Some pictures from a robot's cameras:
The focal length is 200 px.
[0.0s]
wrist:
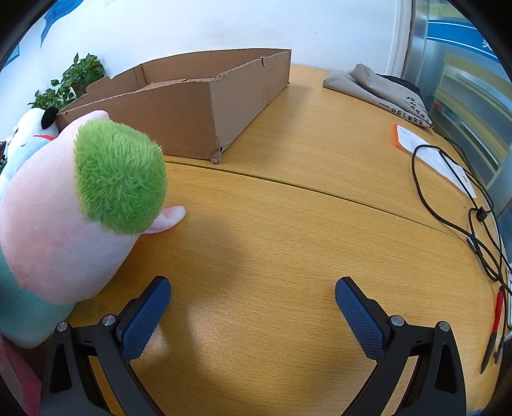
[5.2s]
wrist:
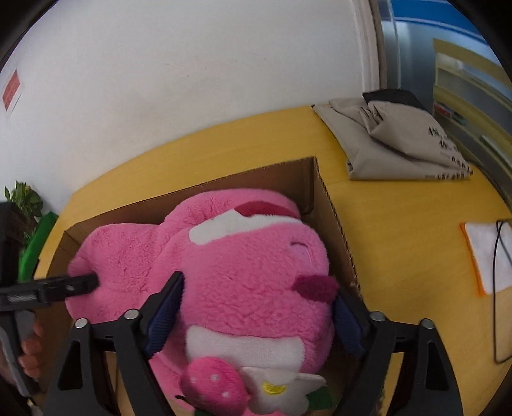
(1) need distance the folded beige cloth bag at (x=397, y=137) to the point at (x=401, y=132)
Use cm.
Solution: 3.2
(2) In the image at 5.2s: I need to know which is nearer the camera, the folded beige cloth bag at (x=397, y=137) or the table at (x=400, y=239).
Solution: table
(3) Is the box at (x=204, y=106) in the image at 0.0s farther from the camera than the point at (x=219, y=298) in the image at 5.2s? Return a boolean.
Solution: True
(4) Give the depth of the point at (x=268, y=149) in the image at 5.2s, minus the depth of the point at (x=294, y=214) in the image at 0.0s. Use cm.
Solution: 23.7
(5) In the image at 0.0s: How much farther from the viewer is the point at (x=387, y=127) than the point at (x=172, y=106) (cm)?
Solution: 11.8
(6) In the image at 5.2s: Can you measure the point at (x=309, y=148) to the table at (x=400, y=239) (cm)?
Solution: 24.1
